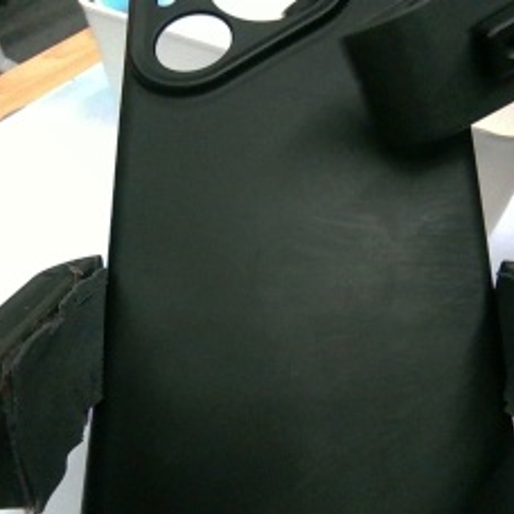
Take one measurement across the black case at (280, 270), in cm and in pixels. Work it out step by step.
Real size ≈ 6.6 cm
Edge pixels: (111, 270), (488, 270)
Apparent size = 488 − 111 = 377 px
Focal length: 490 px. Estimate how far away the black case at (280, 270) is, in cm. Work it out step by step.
Depth = focal length × real size ÷ apparent size = 490 × 6.6 ÷ 377 = 8.6 cm
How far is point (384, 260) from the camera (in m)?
0.087
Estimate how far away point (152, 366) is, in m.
0.083
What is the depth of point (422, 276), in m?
0.086
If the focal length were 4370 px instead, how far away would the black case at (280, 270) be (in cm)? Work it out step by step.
Depth = focal length × real size ÷ apparent size = 4370 × 6.6 ÷ 377 = 76.5 cm
